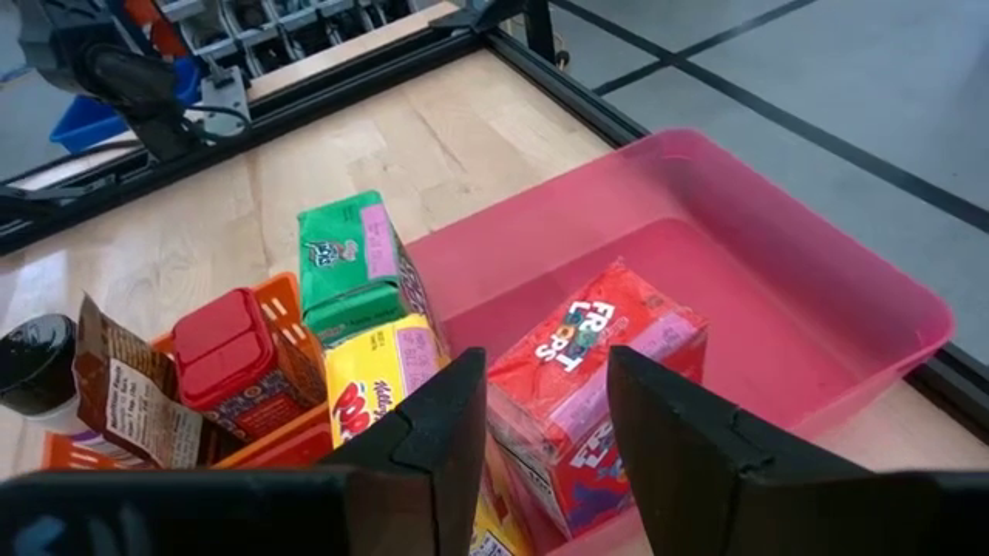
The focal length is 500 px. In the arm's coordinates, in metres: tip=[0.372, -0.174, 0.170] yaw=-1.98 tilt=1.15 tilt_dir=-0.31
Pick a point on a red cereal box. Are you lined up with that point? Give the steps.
Red cereal box: pixel (547, 379)
Spot straight below the gripper: (571, 460)
Error right in the picture ≈ -0.005 m
Error up in the picture ≈ 0.023 m
Picture right, in the arm's axes = (cos(yaw), sin(yaw)) = (cos(-1.98), sin(-1.98)) = (-0.398, -0.917)
Picture up, in the arm's axes = (-sin(yaw), cos(yaw)) = (0.917, -0.398)
Move = error right × picture right + error up × picture up = -0.005 × (-0.398, -0.917) + 0.023 × (0.917, -0.398) = (0.023, -0.005) m
Goal = tip + move = (0.372, -0.174) + (0.023, -0.005) = (0.395, -0.179) m
Distance to move = √(0.023² + (-0.005)²) = 0.024 m
Lined up (within 0.02 m)? 0.024 ≥ 0.02, so no
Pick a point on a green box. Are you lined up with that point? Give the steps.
Green box: pixel (362, 292)
Spot straight below the gripper: (571, 460)
Error right in the picture ≈ -0.075 m
Error up in the picture ≈ 0.072 m
Picture right, in the arm's axes = (cos(yaw), sin(yaw)) = (cos(-1.98), sin(-1.98)) = (-0.398, -0.917)
Picture up, in the arm's axes = (-sin(yaw), cos(yaw)) = (0.917, -0.398)
Move = error right × picture right + error up × picture up = -0.075 × (-0.398, -0.917) + 0.072 × (0.917, -0.398) = (0.096, 0.040) m
Goal = tip + move = (0.372, -0.174) + (0.096, 0.040) = (0.468, -0.134) m
Distance to move = √(0.096² + 0.040²) = 0.104 m
Lined up (within 0.02 m)? 0.104 ≥ 0.02, so no
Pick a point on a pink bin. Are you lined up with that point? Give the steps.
Pink bin: pixel (825, 322)
Spot straight below the gripper: (571, 460)
Error right in the picture ≈ 0.137 m
Error up in the picture ≈ 0.109 m
Picture right, in the arm's axes = (cos(yaw), sin(yaw)) = (cos(-1.98), sin(-1.98)) = (-0.398, -0.917)
Picture up, in the arm's axes = (-sin(yaw), cos(yaw)) = (0.917, -0.398)
Move = error right × picture right + error up × picture up = 0.137 × (-0.398, -0.917) + 0.109 × (0.917, -0.398) = (0.045, -0.169) m
Goal = tip + move = (0.372, -0.174) + (0.045, -0.169) = (0.417, -0.343) m
Distance to move = √(0.045² + (-0.169)²) = 0.175 m
Lined up (within 0.02 m)? 0.175 ≥ 0.02, so no
